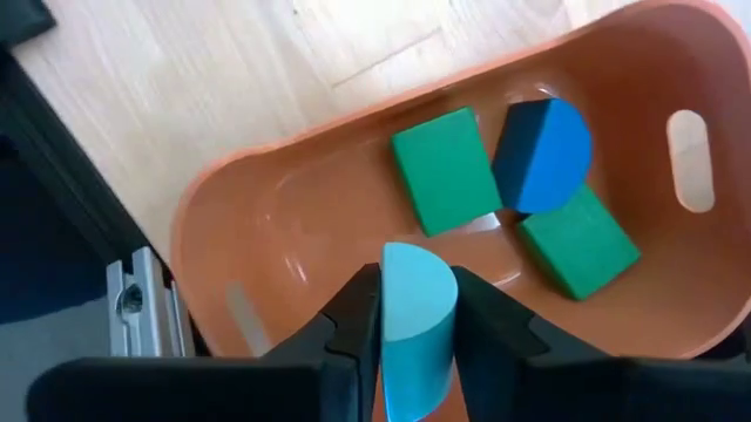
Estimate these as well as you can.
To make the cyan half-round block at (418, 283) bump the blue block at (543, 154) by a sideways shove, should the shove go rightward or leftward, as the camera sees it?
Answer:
rightward
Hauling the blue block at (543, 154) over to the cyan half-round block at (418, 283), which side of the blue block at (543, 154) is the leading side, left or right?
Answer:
left
